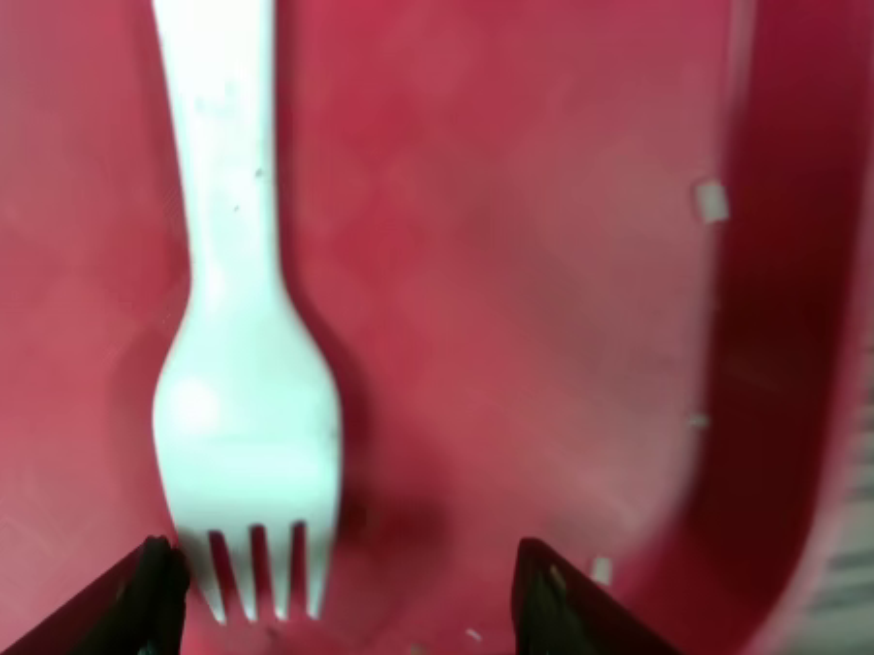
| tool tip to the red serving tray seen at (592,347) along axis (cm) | 2.1 |
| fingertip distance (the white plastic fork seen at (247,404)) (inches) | 1.2 |
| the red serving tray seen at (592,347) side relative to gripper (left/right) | right |
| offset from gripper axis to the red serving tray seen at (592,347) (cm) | 4.0 to the right and 2.8 up |
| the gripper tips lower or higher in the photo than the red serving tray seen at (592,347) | lower |
